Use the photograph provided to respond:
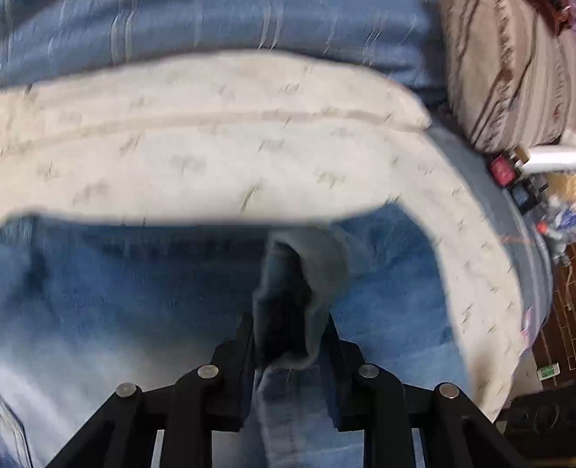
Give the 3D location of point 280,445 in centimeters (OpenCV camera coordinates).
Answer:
(-0.4, 11.2, 11.1)

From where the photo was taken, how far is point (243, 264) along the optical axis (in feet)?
0.46

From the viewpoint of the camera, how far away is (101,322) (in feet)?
0.34

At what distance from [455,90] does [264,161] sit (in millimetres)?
393

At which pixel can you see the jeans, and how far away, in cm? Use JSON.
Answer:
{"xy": [119, 302], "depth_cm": 11.1}

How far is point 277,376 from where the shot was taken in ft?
0.41

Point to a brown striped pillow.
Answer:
(514, 69)

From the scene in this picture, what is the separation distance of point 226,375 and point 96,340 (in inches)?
3.15

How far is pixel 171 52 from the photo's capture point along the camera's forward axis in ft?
0.71

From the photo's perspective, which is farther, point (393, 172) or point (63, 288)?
point (393, 172)

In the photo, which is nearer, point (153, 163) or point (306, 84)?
point (153, 163)

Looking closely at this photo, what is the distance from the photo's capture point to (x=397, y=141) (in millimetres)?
266

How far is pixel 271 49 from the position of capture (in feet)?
0.85

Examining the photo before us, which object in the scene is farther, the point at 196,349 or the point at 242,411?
the point at 196,349

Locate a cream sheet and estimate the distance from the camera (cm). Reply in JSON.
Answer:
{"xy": [198, 143], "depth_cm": 19.2}

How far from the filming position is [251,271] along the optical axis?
0.460 ft

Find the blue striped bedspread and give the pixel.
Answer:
(242,7)

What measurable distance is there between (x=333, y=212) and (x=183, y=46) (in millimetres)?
231

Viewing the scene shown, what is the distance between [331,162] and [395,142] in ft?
0.32

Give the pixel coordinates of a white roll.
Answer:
(558, 157)

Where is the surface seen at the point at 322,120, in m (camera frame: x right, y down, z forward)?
(0.033, -0.109, 0.241)

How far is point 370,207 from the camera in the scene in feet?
0.67
